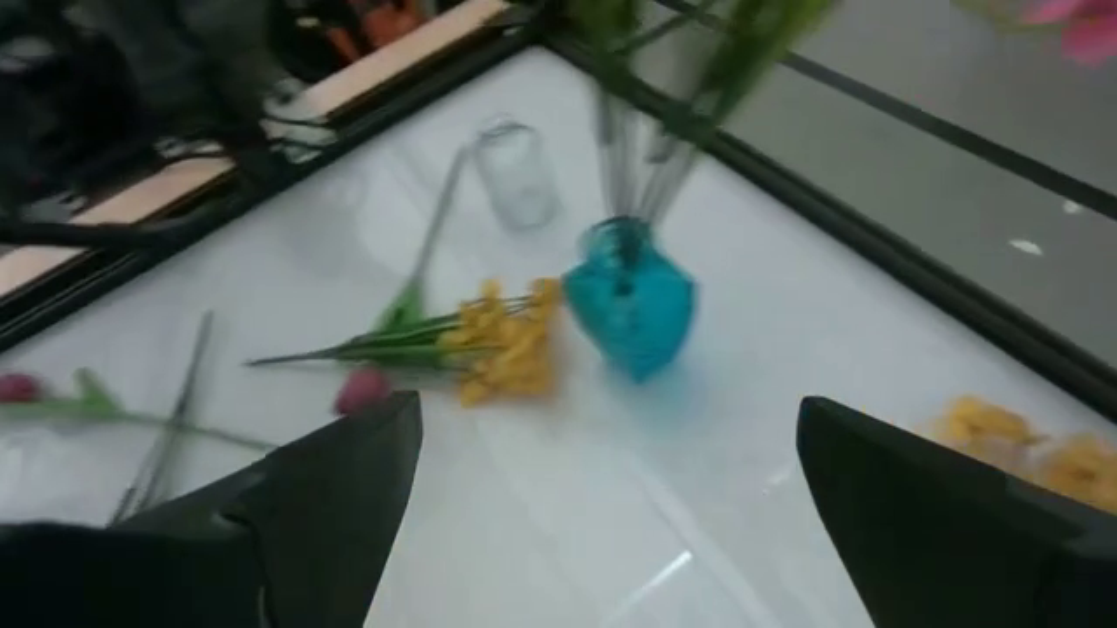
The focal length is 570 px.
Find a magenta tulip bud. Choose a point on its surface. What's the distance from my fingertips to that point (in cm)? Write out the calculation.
Where the fingertips would meet: at (616, 412), depth ≈ 10.9 cm
Magenta tulip bud: at (367, 389), depth ≈ 42.4 cm
Ahead = object depth - fingertip depth = 42.4 - 10.9 = 31.5 cm
Right of the fingertips ≈ -15.7 cm
Down from the fingertips ≈ 3.7 cm
Straight-line distance = √(ahead² + right² + down²) = √(31.5² + (-15.7)² + 3.7²) = 35.4 cm
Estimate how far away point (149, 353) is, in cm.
53.7
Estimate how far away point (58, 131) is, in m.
2.180
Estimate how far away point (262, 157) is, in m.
0.611
